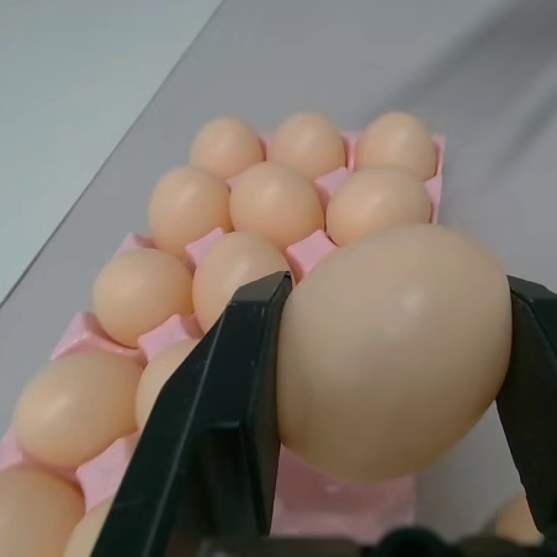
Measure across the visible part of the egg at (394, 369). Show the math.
Real size ≈ 4.3 cm
Endpoints: (394, 229), (394, 477)
Size in the image = 477 - 229 = 248 px
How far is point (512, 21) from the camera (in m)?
0.37
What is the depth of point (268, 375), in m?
0.07
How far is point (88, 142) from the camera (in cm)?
33.8
